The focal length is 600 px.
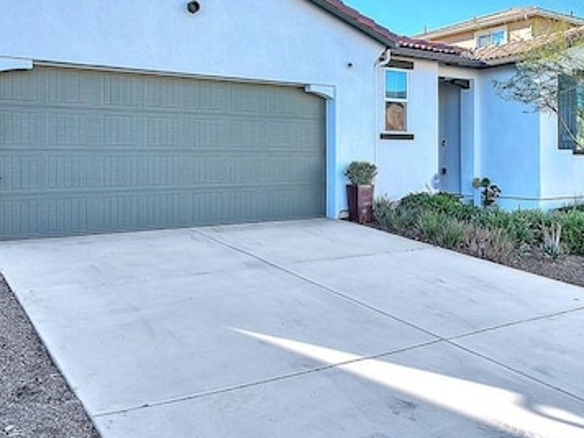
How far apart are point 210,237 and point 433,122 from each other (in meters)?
5.97

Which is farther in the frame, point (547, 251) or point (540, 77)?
point (540, 77)

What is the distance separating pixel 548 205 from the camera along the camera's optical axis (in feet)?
42.7

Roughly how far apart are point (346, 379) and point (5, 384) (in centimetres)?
214

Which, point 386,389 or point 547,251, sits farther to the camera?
point 547,251

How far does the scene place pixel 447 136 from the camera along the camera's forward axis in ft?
47.8

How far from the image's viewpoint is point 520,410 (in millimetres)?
3562

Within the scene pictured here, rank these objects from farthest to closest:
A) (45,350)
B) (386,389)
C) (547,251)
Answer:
(547,251), (45,350), (386,389)

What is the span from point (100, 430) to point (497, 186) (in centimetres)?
1203

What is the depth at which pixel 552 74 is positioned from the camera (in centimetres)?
1063

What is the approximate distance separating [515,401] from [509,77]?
35.7ft

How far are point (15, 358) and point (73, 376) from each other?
0.60 meters

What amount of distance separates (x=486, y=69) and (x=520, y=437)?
11.8 meters

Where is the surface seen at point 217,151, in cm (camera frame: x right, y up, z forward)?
(-120, 113, 1008)

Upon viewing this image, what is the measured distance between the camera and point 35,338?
4887 mm

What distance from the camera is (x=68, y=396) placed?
388 cm

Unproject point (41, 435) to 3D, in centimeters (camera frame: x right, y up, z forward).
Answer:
(-129, -112, 338)

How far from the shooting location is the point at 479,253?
814cm

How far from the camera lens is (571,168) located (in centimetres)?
1342

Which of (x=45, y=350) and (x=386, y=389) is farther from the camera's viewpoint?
(x=45, y=350)

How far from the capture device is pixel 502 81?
1318 cm

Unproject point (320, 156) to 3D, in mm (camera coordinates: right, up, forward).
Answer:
(564, 1176, 11124)

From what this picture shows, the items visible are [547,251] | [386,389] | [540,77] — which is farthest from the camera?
[540,77]
